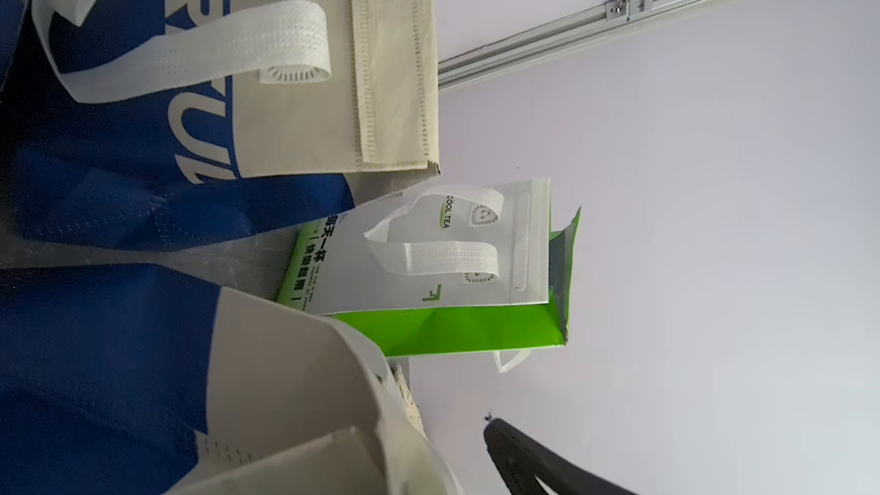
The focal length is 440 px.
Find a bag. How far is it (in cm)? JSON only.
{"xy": [440, 267], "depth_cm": 34.0}
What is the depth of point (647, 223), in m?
0.650
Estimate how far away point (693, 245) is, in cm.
62.4
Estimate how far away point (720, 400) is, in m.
0.604
